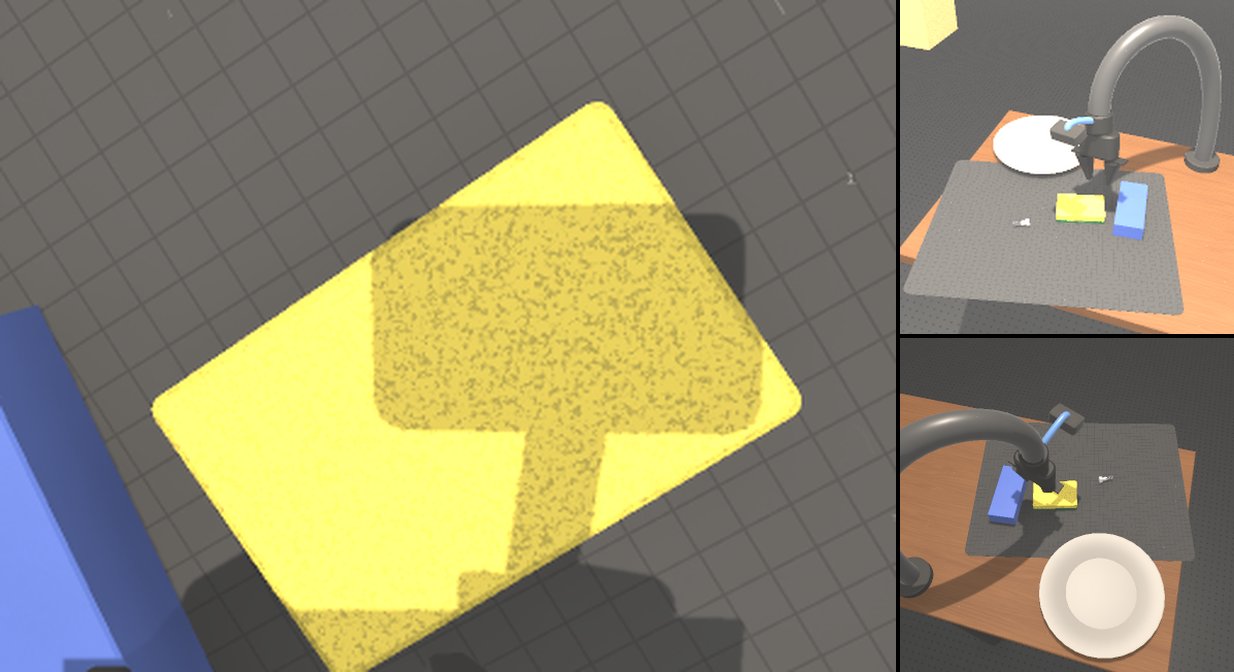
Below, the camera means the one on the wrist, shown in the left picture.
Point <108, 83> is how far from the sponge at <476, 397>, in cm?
11 centimetres

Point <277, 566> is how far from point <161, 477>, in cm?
4 centimetres

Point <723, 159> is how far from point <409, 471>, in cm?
9 centimetres

